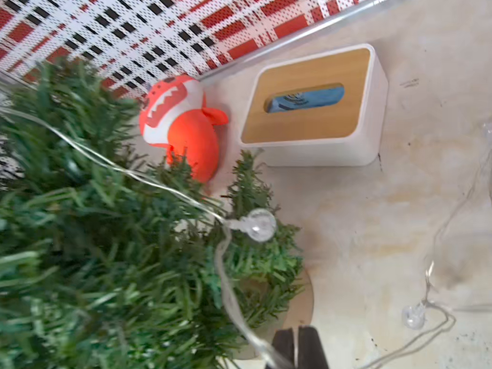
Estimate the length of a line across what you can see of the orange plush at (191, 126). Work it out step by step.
Real size ≈ 14.1 cm
Opposite edges: (147, 98), (218, 144)
Apparent size = sqrt((218 - 147)^2 + (144 - 98)^2) = 85 px
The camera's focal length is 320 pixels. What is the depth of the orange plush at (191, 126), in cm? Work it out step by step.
Depth = focal length * real size / apparent size = 320 * 14.1 / 85 = 53.1 cm
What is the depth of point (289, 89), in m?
0.426
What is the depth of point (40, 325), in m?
0.140
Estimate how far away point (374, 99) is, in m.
0.369
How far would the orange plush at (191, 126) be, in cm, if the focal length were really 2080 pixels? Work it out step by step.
Depth = focal length * real size / apparent size = 2080 * 14.1 / 85 = 345.0 cm
